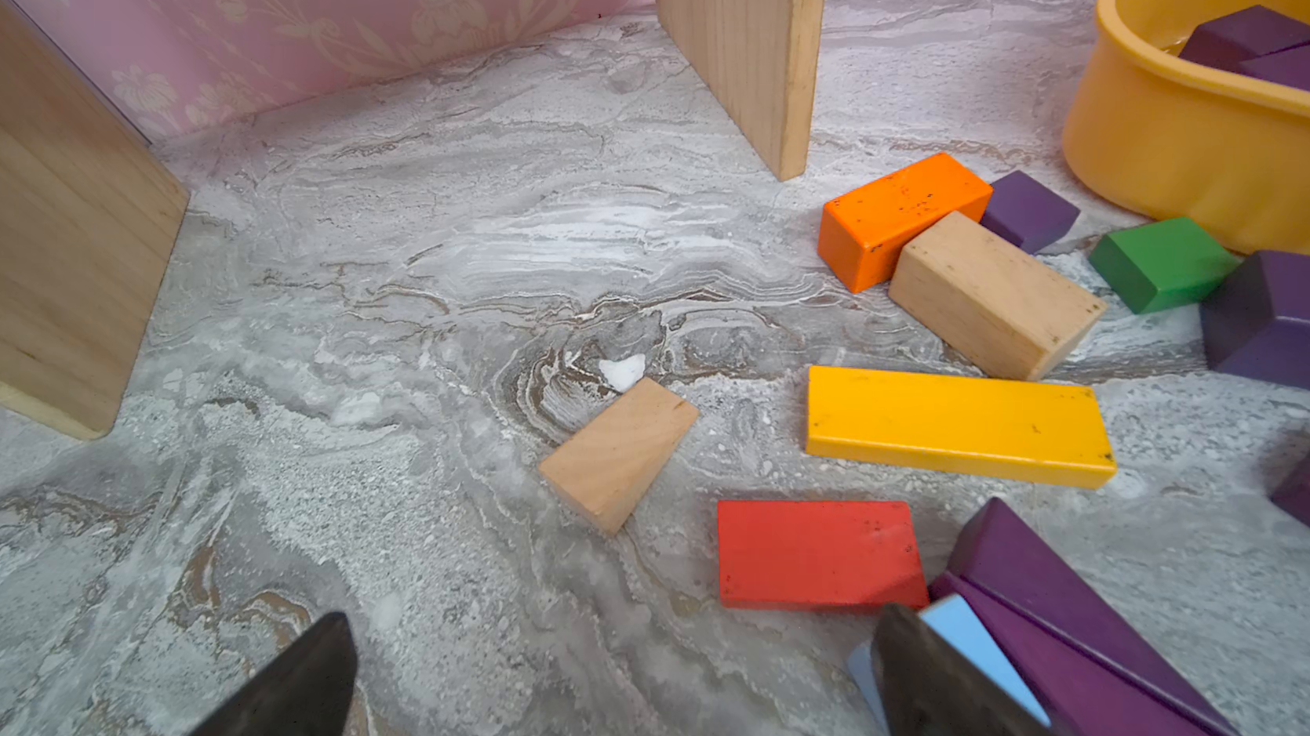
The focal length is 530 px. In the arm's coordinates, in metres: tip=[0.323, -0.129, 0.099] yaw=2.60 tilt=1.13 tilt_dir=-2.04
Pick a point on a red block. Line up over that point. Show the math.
Red block: pixel (816, 554)
Spot straight below the gripper: (663, 687)
Offset right in the image ≈ 0.052 m
Offset up in the image ≈ 0.030 m
Image right, in the arm's axes = (cos(yaw), sin(yaw)) = (cos(2.60), sin(2.60)) = (-0.857, 0.516)
Image up, in the arm's axes = (-sin(yaw), cos(yaw)) = (-0.516, -0.857)
Move = offset right × image right + offset up × image up = 0.052 × (-0.857, 0.516) + 0.030 × (-0.516, -0.857) = (-0.060, 0.001) m
New position = tip + move = (0.323, -0.129) + (-0.060, 0.001) = (0.263, -0.128) m
Length of the move = √((-0.060)² + 0.001²) = 0.060 m
Lined up before the move (within 0.02 m)? 0.060 ≥ 0.02, so no
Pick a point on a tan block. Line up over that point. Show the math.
Tan block: pixel (993, 293)
Spot straight below the gripper: (663, 687)
Offset right in the image ≈ 0.127 m
Offset up in the image ≈ 0.105 m
Image right, in the arm's axes = (cos(yaw), sin(yaw)) = (cos(2.60), sin(2.60)) = (-0.857, 0.516)
Image up, in the arm's axes = (-sin(yaw), cos(yaw)) = (-0.516, -0.857)
Move = offset right × image right + offset up × image up = 0.127 × (-0.857, 0.516) + 0.105 × (-0.516, -0.857) = (-0.163, -0.024) m
New position = tip + move = (0.323, -0.129) + (-0.163, -0.024) = (0.160, -0.153) m
Length of the move = √((-0.163)² + (-0.024)²) = 0.165 m
Lined up before the move (within 0.02 m)? 0.165 ≥ 0.02, so no
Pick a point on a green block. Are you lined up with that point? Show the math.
Green block: pixel (1160, 260)
Spot straight below the gripper: (663, 687)
Offset right in the image ≈ 0.196 m
Offset up in the image ≈ 0.121 m
Image right, in the arm's axes = (cos(yaw), sin(yaw)) = (cos(2.60), sin(2.60)) = (-0.857, 0.516)
Image up, in the arm's axes = (-sin(yaw), cos(yaw)) = (-0.516, -0.857)
Move = offset right × image right + offset up × image up = 0.196 × (-0.857, 0.516) + 0.121 × (-0.516, -0.857) = (-0.230, -0.003) m
New position = tip + move = (0.323, -0.129) + (-0.230, -0.003) = (0.093, -0.132) m
Length of the move = √((-0.230)² + (-0.003)²) = 0.230 m
Lined up (within 0.02 m)? 0.230 ≥ 0.02, so no
